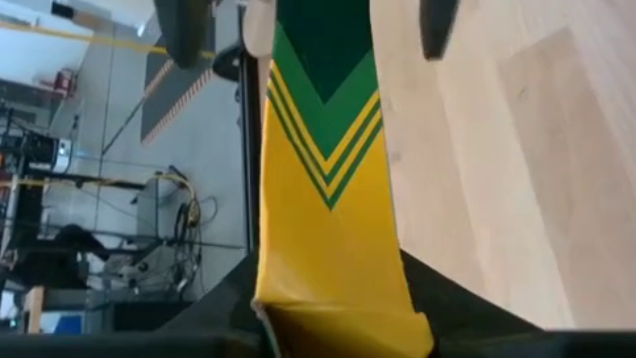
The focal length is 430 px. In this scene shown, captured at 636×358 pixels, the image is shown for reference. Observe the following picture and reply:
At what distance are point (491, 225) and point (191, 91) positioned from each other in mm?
2985

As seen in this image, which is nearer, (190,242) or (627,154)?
(627,154)

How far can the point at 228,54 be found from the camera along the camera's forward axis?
59.4 cm

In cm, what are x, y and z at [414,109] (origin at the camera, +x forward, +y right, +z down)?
(36.0, 7.9, -5.7)

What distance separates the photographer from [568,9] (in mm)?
277

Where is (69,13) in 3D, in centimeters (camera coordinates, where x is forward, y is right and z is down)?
(451.2, -278.6, -185.1)

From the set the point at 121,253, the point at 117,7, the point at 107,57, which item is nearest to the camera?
the point at 117,7

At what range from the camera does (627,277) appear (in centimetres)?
23.4

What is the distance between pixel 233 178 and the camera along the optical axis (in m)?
2.36

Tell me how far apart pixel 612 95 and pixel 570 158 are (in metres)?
0.04

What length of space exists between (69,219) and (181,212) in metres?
1.35

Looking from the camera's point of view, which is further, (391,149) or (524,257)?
(391,149)

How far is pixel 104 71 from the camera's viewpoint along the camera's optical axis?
473.1 cm

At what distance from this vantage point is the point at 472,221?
306 mm

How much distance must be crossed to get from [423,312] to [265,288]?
24 mm

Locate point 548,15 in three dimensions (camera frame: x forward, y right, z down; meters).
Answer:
(0.286, 0.149, -0.107)

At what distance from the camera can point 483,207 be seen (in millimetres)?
301

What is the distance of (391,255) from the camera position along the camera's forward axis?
0.07 m

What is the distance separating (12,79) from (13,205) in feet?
9.98

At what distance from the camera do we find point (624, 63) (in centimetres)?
24.9

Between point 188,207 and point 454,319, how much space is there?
280.8 centimetres

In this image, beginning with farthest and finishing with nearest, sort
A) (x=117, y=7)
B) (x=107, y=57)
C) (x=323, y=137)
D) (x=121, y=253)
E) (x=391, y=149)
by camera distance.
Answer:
(x=107, y=57) > (x=121, y=253) > (x=117, y=7) > (x=391, y=149) > (x=323, y=137)

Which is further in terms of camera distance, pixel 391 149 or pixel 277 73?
pixel 391 149
